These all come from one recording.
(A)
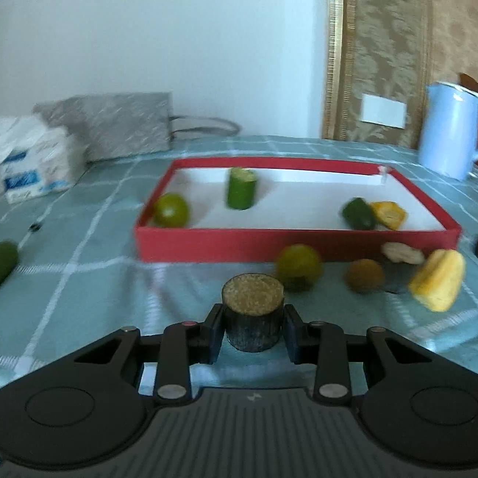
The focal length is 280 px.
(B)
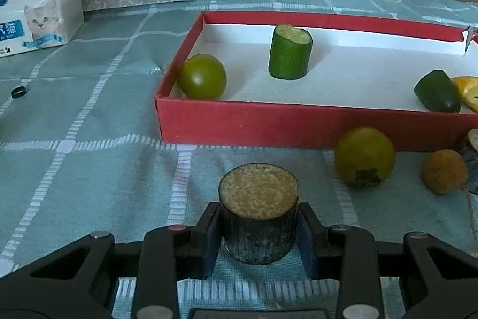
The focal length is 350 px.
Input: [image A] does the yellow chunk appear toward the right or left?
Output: right
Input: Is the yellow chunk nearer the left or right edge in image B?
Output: right
